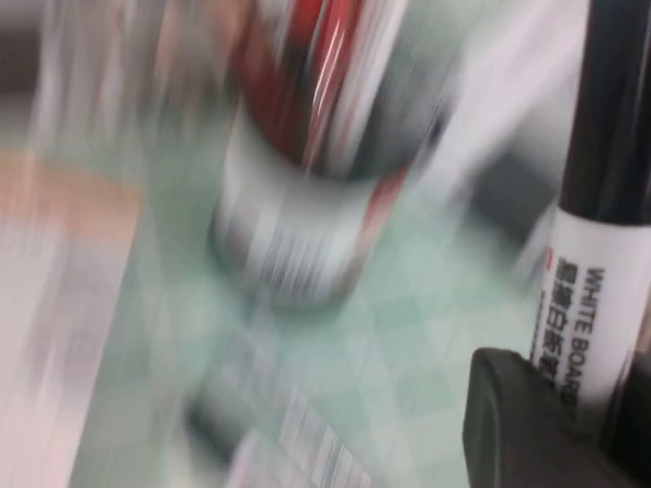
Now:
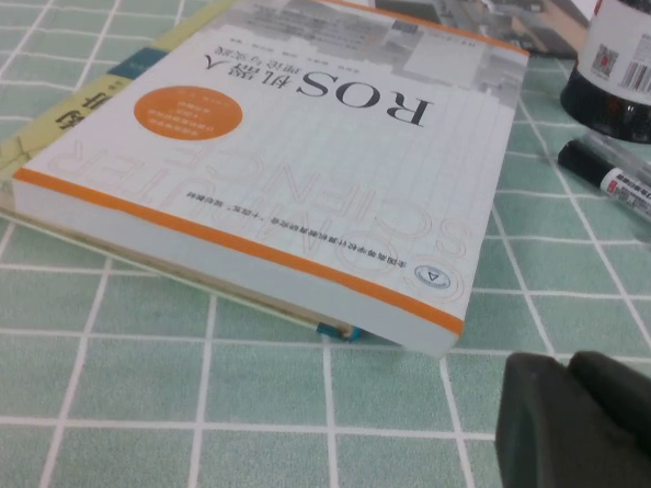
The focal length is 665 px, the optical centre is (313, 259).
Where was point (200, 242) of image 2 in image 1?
out of view
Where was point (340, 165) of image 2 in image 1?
out of view
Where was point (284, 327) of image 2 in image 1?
out of view
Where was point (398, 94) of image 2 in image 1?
out of view
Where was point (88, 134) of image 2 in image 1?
out of view
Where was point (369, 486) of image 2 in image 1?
out of view
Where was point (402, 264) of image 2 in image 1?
out of view
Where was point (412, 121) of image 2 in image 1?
out of view
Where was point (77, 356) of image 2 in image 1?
out of view
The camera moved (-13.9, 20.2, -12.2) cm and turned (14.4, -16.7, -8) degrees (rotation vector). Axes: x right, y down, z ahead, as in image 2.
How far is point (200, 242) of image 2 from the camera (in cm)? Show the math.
Match in image 1: out of view, so can't triangulate
Estimated depth ≈ 25.6 cm
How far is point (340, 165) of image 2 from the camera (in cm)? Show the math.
Match in image 1: out of view, so can't triangulate
Estimated depth ≈ 30.5 cm
